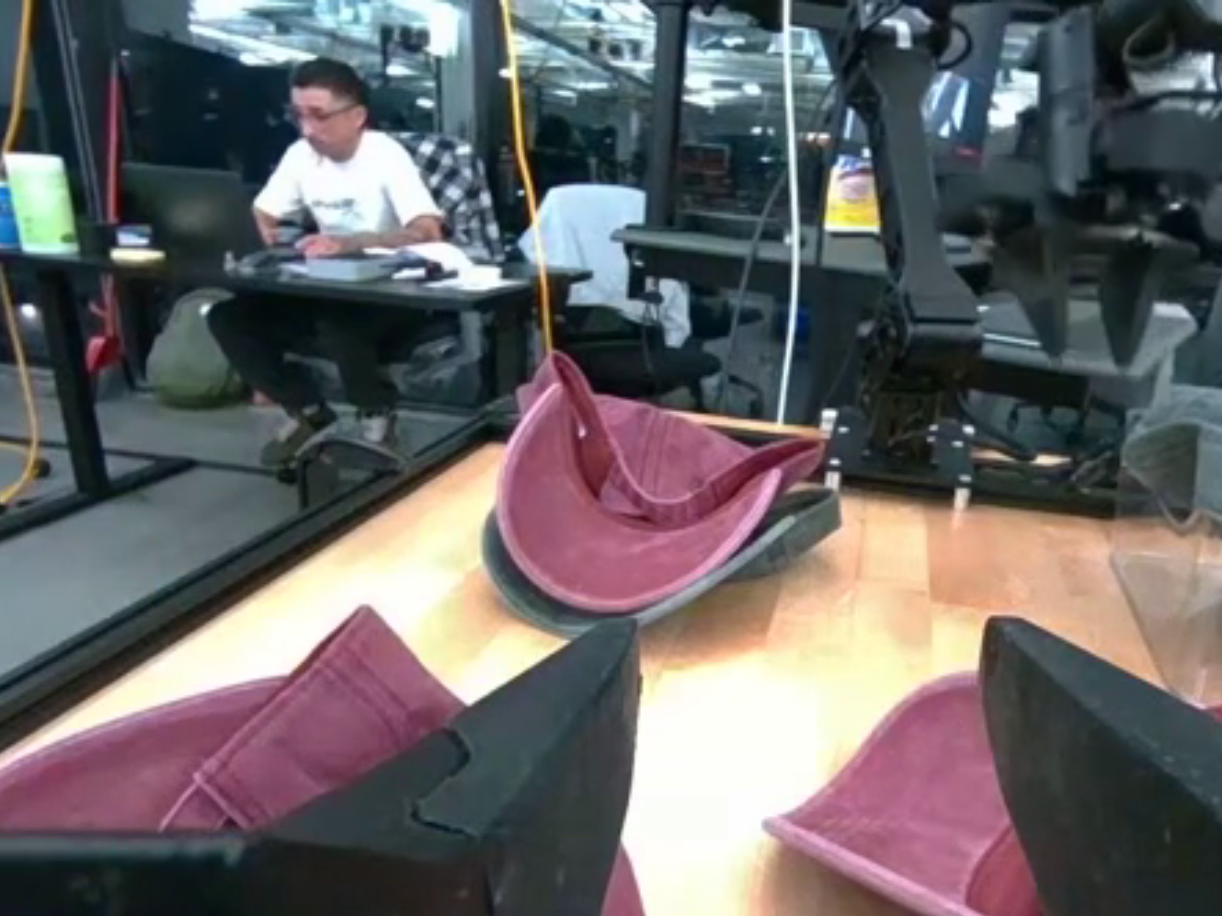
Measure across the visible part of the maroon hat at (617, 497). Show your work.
True size ~ 14.6 cm
Edges: (505, 460), (742, 540)
Size in the image = sqrt((742 - 505)**2 + (540 - 460)**2) = 250 px
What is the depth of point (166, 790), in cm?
31.3
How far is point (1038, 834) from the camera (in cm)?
9.0
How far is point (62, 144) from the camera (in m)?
3.141
